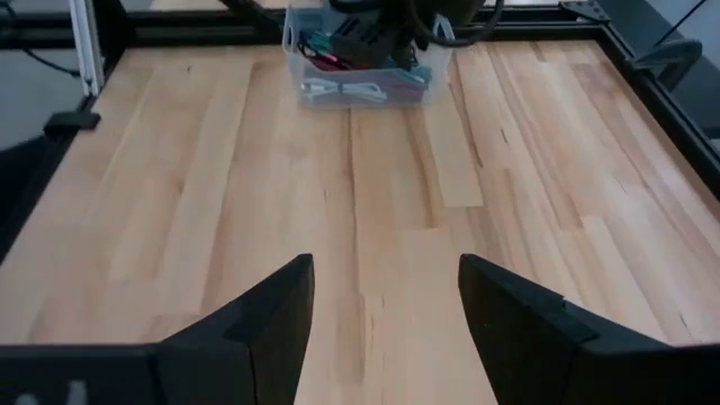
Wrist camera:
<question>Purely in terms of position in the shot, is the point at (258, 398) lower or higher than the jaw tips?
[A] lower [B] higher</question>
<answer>[A] lower</answer>
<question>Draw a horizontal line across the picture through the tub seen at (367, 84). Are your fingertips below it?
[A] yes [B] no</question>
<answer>[A] yes</answer>
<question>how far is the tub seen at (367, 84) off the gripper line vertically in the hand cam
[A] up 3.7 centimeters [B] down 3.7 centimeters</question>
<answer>[A] up 3.7 centimeters</answer>
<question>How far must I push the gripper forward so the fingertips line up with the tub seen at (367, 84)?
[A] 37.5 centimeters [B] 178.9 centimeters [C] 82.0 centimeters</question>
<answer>[A] 37.5 centimeters</answer>
